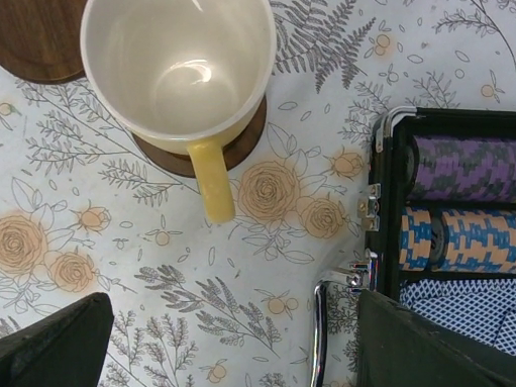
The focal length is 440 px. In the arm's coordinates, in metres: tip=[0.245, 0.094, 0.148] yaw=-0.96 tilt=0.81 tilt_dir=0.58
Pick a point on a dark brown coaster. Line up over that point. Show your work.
Dark brown coaster: at (180, 169)
Going straight down, the gripper lands at: (231, 259)
Offset right in the image ≈ -0.033 m
Offset up in the image ≈ 0.060 m
Image right, in the arm's axes = (cos(yaw), sin(yaw)) = (cos(-0.96), sin(-0.96)) = (0.574, -0.819)
Image up, in the arm's axes = (-sin(yaw), cos(yaw)) = (0.819, 0.574)
Move = offset right × image right + offset up × image up = -0.033 × (0.574, -0.819) + 0.060 × (0.819, 0.574) = (0.030, 0.061) m
Target = tip + move = (0.245, 0.094) + (0.030, 0.061) = (0.275, 0.155) m
Length of the move = √(0.030² + 0.061²) = 0.068 m
Lined up before the move (within 0.02 m)? 0.068 ≥ 0.02, so no
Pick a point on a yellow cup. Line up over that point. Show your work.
Yellow cup: at (177, 55)
Going straight down, the gripper lands at: (231, 259)
Offset right in the image ≈ -0.031 m
Offset up in the image ≈ 0.128 m
Image right, in the arm's axes = (cos(yaw), sin(yaw)) = (cos(-0.96), sin(-0.96)) = (0.574, -0.819)
Image up, in the arm's axes = (-sin(yaw), cos(yaw)) = (0.819, 0.574)
Move = offset right × image right + offset up × image up = -0.031 × (0.574, -0.819) + 0.128 × (0.819, 0.574) = (0.087, 0.099) m
Target = tip + move = (0.245, 0.094) + (0.087, 0.099) = (0.332, 0.193) m
Length of the move = √(0.087² + 0.099²) = 0.132 m
Lined up before the move (within 0.02 m)? 0.132 ≥ 0.02, so no
